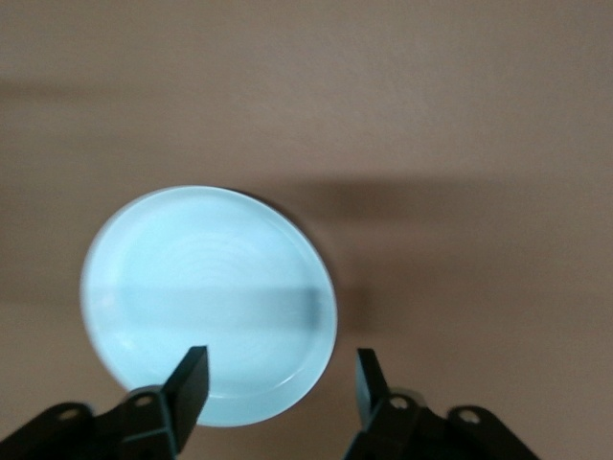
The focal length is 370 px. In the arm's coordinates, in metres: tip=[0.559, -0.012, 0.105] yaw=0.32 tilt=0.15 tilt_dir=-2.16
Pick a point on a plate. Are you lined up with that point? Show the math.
Plate: pixel (194, 265)
Going straight down, the gripper lands at: (309, 285)
Offset right in the picture: about -0.086 m
Offset up in the picture: about 0.012 m
Picture right, in the arm's axes = (cos(yaw), sin(yaw)) = (cos(0.32), sin(0.32)) = (0.949, 0.315)
Picture up, in the arm's axes = (-sin(yaw), cos(yaw)) = (-0.315, 0.949)
Move = offset right * picture right + offset up * picture up = -0.086 * (0.949, 0.315) + 0.012 * (-0.315, 0.949) = (-0.085, -0.016) m
New position = tip + move = (0.559, -0.012) + (-0.085, -0.016) = (0.474, -0.028) m
Distance to move = sqrt((-0.085)^2 + (-0.016)^2) = 0.086 m
Lined up (within 0.02 m)? 0.086 >= 0.02, so no
